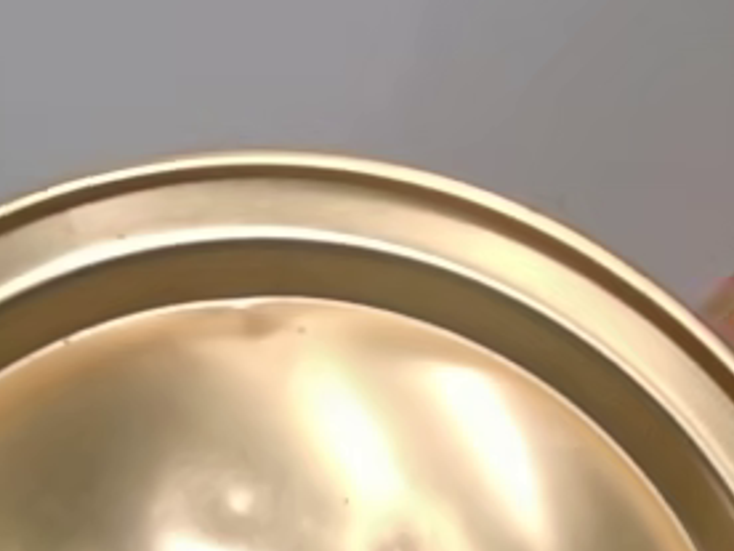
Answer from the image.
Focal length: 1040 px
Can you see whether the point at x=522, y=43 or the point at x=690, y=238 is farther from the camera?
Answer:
point at x=690, y=238
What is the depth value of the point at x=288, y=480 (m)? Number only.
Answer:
0.142
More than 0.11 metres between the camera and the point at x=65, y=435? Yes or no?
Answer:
Yes
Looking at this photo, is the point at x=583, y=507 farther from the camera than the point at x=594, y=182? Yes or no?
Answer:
No
